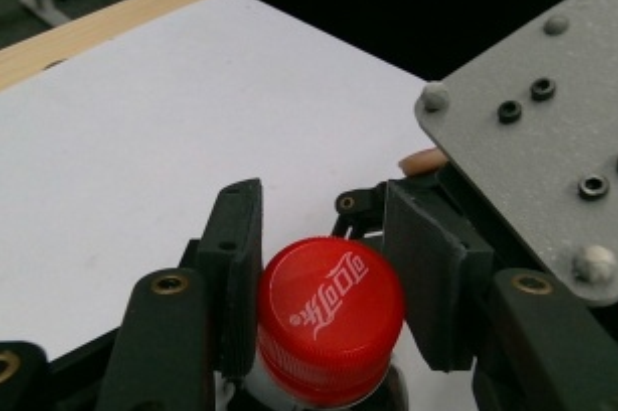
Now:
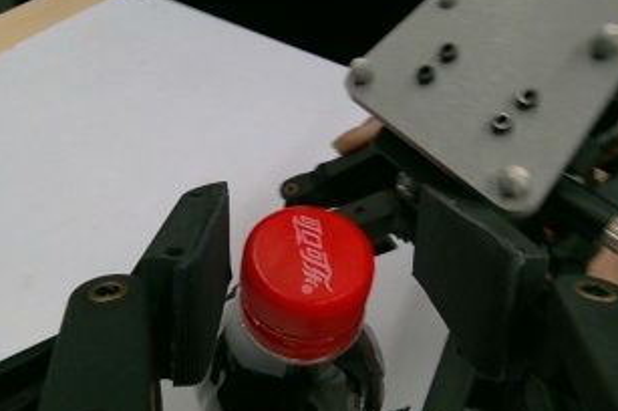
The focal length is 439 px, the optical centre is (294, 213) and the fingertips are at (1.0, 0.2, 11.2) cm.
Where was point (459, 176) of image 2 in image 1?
[526, 241]
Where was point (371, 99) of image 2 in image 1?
[440, 130]
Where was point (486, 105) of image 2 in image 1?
[577, 161]
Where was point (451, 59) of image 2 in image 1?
[546, 98]
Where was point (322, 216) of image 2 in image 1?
[360, 253]
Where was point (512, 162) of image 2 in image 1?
[597, 238]
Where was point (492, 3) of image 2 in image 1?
[612, 35]
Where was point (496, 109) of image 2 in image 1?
[589, 169]
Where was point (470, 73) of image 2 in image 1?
[565, 118]
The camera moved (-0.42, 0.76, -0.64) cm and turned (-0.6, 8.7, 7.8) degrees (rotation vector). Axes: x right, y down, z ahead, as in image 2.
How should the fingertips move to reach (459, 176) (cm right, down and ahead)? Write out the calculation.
Same point in image 1: (526, 241)
Lens distortion: small
With the camera's turn undone = (526, 241) rotated by (0.6, -8.7, -7.8) degrees = (448, 209)
Parallax in y = 209 - 176 = 33 px
Pixels from centre = 209 - 213 = -4 px
Depth = (focal length · move down - pixels from centre · move ahead) / parallax = (439 · 0.76 - (-4) · (-0.64)) / 33 = (333.64 - 2.56) / 33 = 331.08 / 33 = 10.0 cm
Right of the camera = (x - centre x) · depth / focal length = (459 - 294) · 10.0 / 439 = 3.8 cm
Down from the camera = (y - centre y) · depth / focal length = (176 - 213) · 10.0 / 439 = -0.8 cm
From the fingertips = (right, down, depth) - fingertips = (3.8, -0.8, 10.0) - (1.0, 0.2, 11.2) = (2.8, -1.0, -1.2) cm
Between the fingers? maybe
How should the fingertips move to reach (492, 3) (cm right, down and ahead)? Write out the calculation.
Same point in image 1: (612, 35)
Lens distortion: small
With the camera's turn undone = (612, 35) rotated by (0.6, -8.7, -7.8) degrees = (497, 11)
Parallax in y = 11 - 3 = 8 px, too small to triangulate
Estimated depth ≈ 13.4 cm
Right of the camera = (x - centre x) · depth / focal length = (492 - 294) · 13.4 / 439 = 6.0 cm
Down from the camera = (y - centre y) · depth / focal length = (3 - 213) · 13.4 / 439 = -6.4 cm
From the fingertips = (right, down, depth) - fingertips = (6.0, -6.4, 13.4) - (1.0, 0.2, 11.2) = (5.0, -6.6, 2.2) cm
Between the fingers? no
